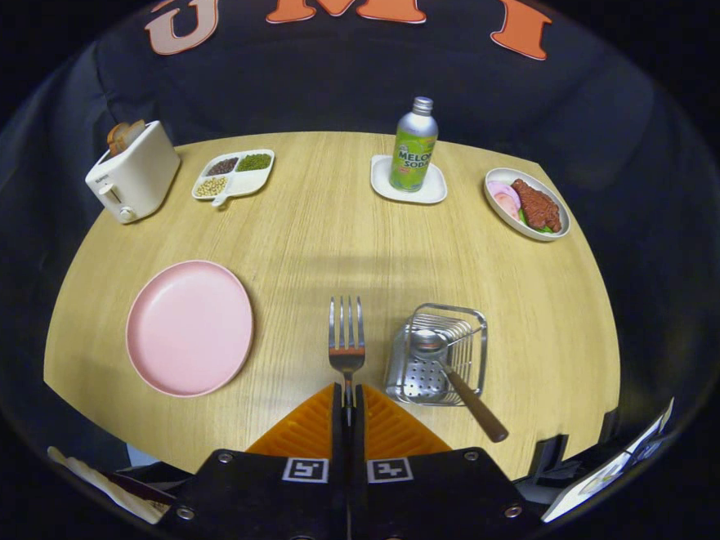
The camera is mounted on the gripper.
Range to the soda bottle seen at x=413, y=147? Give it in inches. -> 13.8in
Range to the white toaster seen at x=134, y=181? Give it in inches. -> 12.6in
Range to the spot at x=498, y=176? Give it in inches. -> 18.4in
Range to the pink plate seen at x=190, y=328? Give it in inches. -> 11.5in
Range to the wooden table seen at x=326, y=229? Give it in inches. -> 15.5in
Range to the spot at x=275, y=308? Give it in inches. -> 12.6in
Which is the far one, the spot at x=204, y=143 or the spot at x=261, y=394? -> The spot at x=204, y=143
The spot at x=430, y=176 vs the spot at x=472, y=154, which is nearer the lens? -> The spot at x=430, y=176
